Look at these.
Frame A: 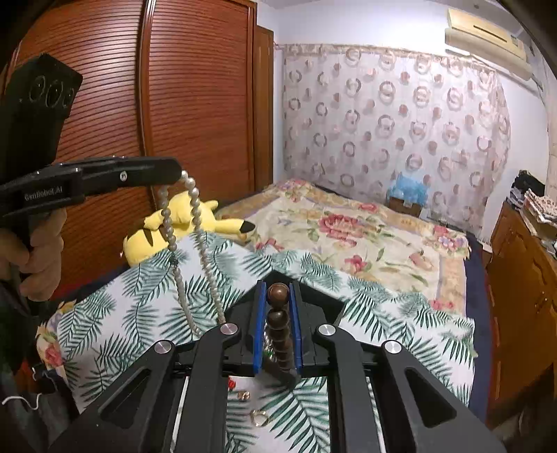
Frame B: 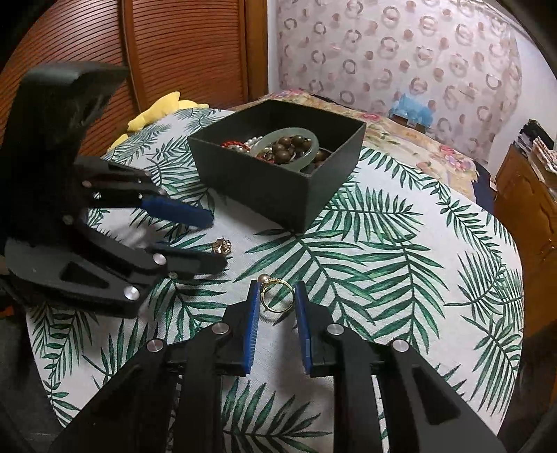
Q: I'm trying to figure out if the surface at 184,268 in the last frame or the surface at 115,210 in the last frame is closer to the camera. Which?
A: surface at 184,268 in the last frame
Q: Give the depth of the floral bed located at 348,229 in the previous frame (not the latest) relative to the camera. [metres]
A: 1.096
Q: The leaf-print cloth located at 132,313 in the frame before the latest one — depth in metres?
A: 0.312
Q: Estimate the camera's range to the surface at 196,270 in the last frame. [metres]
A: 0.122
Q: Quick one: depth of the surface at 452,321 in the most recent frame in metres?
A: 0.115
